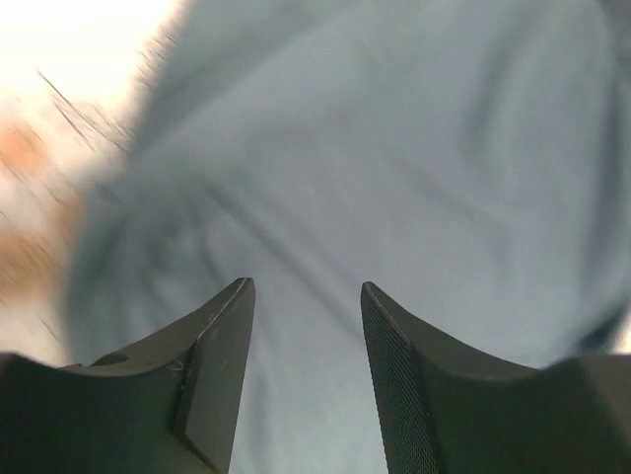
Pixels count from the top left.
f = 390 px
**Camera distance of point 603,26? Roughly is fine.**
262 mm

**Quick sanity check: point 129,300 more than 90 mm out from the camera?**
Yep

**Work out how far point 328,242 is from point 129,300. Roughly is fine.**
116 mm

